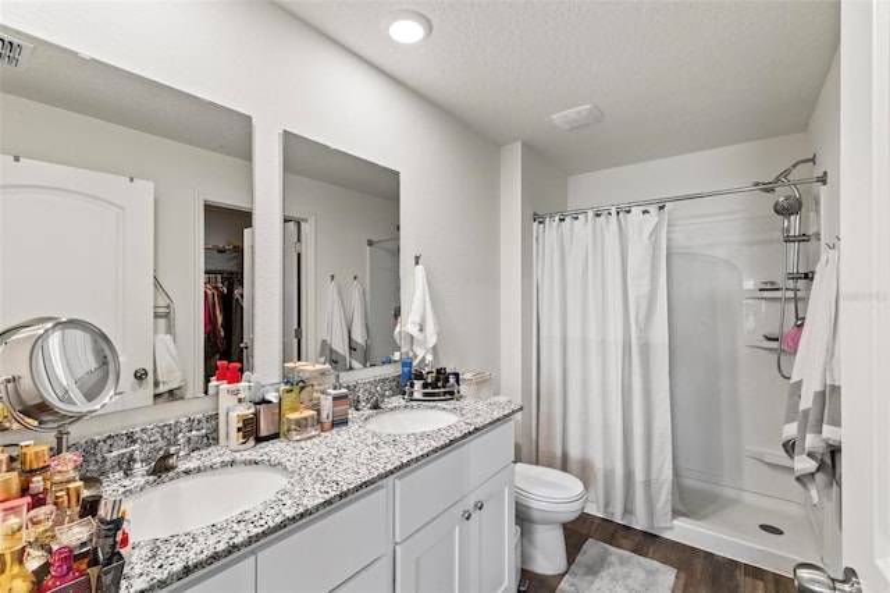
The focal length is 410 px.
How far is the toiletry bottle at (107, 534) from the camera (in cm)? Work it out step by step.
Endpoints: (107, 496), (104, 563)
Real size ≈ 10.4 cm
Apparent size = √((107 − 104)² + (563 − 496)²) = 67 px
Depth = focal length × real size ÷ apparent size = 410 × 10.4 ÷ 67 = 63.6 cm
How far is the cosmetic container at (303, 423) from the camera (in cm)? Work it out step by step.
Endpoints: (283, 427), (319, 427)
Real size ≈ 11.8 cm
Apparent size = 319 − 283 = 36 px
Depth = focal length × real size ÷ apparent size = 410 × 11.8 ÷ 36 = 134.4 cm
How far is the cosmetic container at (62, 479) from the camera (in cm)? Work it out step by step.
Endpoints: (54, 456), (53, 500)
Real size ≈ 8.5 cm
Apparent size = √((54 − 53)² + (500 − 456)²) = 44 px
Depth = focal length × real size ÷ apparent size = 410 × 8.5 ÷ 44 = 79.2 cm
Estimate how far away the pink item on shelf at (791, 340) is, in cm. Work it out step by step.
Endpoints: (794, 325), (788, 353)
Real size ≈ 16.2 cm
Apparent size = √((794 − 788)² + (353 − 325)²) = 29 px
Depth = focal length × real size ÷ apparent size = 410 × 16.2 ÷ 29 = 229.0 cm
